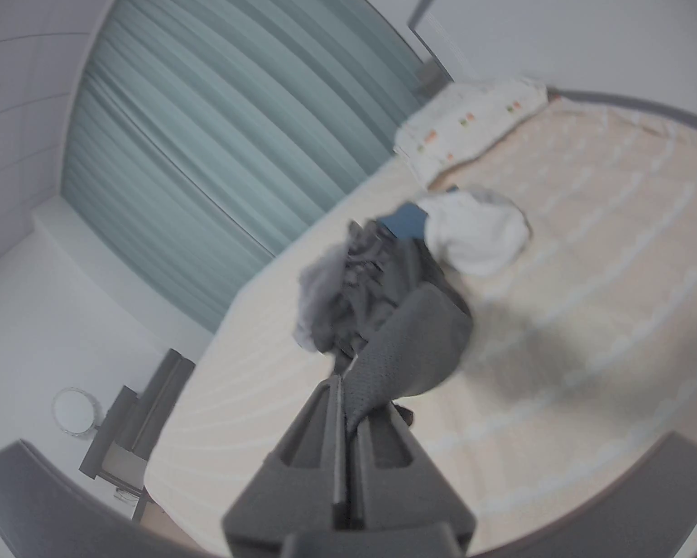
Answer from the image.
Give me the range from the camera to the spot at pixel (126,193). Measure in centimetres. Leave out the unit.

154.3

What's the camera depth reading for the spot at pixel (259,91)? Measure in centimetres. Leave out the unit.

111.9

Camera distance of the spot at pixel (348,341)? Measure in centimetres. Leave out the unit.

42.8

depth from camera for the spot at pixel (402,143)
Measure in centimetres. Leave out the unit.

85.1

What's farther from the viewpoint: the spot at pixel (322,71) or the spot at pixel (138,362)?

spot at pixel (138,362)

Straight-line distance, the spot at pixel (175,174) to the spot at pixel (138,362)? Measure in centimetres. Leave out the unit.

215.6

I'm checking: the spot at pixel (175,174) further than 300 centimetres from the camera?

no

